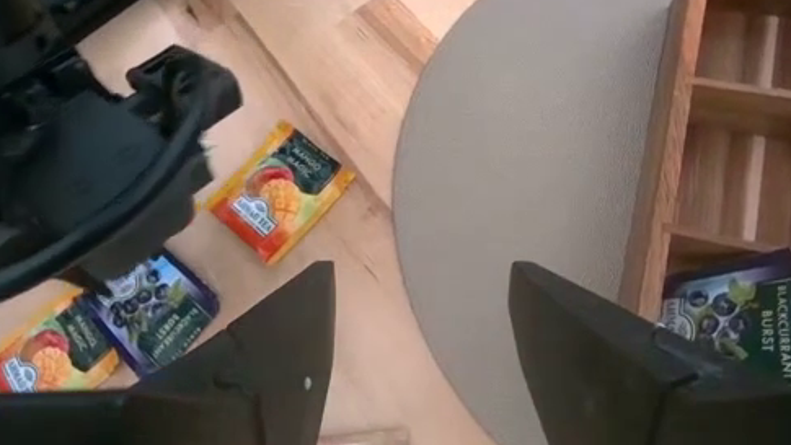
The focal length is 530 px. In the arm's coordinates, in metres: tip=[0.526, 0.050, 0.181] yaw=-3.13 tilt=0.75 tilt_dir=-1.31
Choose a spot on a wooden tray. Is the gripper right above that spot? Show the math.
Wooden tray: pixel (751, 175)
Where the gripper would land: (477, 350)
Offset right in the image: about 0.147 m
Offset up in the image: about 0.085 m
Image right, in the arm's axes = (cos(yaw), sin(yaw)) = (cos(-3.13), sin(-3.13)) = (-1.000, -0.012)
Image up, in the arm's axes = (-sin(yaw), cos(yaw)) = (0.012, -1.000)
Move = offset right * image right + offset up * image up = 0.147 * (-1.000, -0.012) + 0.085 * (0.012, -1.000) = (-0.146, -0.087) m
Goal = tip + move = (0.526, 0.050) + (-0.146, -0.087) = (0.380, -0.037) m
Distance to move = sqrt((-0.146)^2 + (-0.087)^2) = 0.170 m
Lined up (within 0.02 m)? 0.170 >= 0.02, so no
